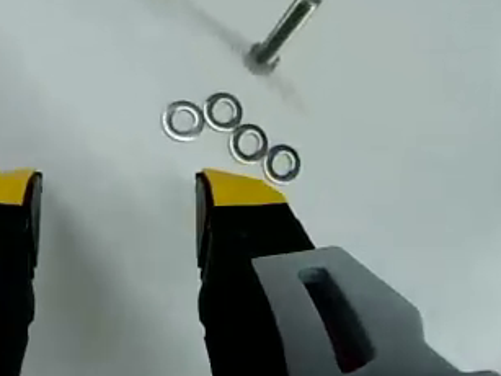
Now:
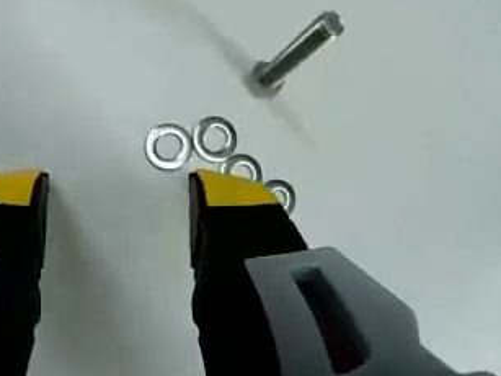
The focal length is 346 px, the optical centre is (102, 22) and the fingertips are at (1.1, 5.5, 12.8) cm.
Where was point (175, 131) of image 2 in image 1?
[188, 107]
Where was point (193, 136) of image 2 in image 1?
[203, 111]
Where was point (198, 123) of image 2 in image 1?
[207, 99]
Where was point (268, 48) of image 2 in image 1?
[262, 32]
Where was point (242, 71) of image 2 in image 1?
[241, 53]
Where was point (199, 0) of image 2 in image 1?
out of view
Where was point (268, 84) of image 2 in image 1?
[264, 61]
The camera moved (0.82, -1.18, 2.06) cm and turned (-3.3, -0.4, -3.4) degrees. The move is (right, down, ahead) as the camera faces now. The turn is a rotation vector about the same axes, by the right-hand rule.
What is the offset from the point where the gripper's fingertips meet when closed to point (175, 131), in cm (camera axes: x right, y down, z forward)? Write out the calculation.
In image 1: (188, 107)
Lens distortion: small
With the camera's turn undone = (188, 107) rotated by (3.3, 0.4, 3.4) degrees = (185, 91)
Shift in y = 91 − 131 = -40 px
Pixels from centre = 91 − 22 = 69 px
Depth = (focal length × move down − pixels from centre × move ahead) ÷ shift = (346 × (-1.18) − 69 × 2.06) ÷ (-40) = (-408.28 − 142.14) ÷ (-40) = -550.42 ÷ (-40) = 13.8 cm
Right of the camera ≈ 3.1 cm
Down from the camera ≈ 4.6 cm
Offset = (right, down, depth) − fingertips = (3.1, 4.6, 13.8) − (1.1, 5.5, 12.8) = (2.0, -0.9, 1.0) cm
Between the fingers? maybe
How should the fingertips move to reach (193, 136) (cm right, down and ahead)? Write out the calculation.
In image 1: (203, 111)
Lens distortion: small
With the camera's turn undone = (203, 111) rotated by (3.3, 0.4, 3.4) degrees = (199, 96)
Shift in y = 96 − 136 = -40 px
Pixels from centre = 96 − 22 = 74 px
Depth = (focal length × move down − pixels from centre × move ahead) ÷ shift = (346 × (-1.18) − 74 × 2.06) ÷ (-40) = (-408.28 − 152.44) ÷ (-40) = -560.72 ÷ (-40) = 14.0 cm
Right of the camera ≈ 3.9 cm
Down from the camera ≈ 4.9 cm
Offset = (right, down, depth) − fingertips = (3.9, 4.9, 14.0) − (1.1, 5.5, 12.8) = (2.8, -0.6, 1.2) cm
Between the fingers? maybe
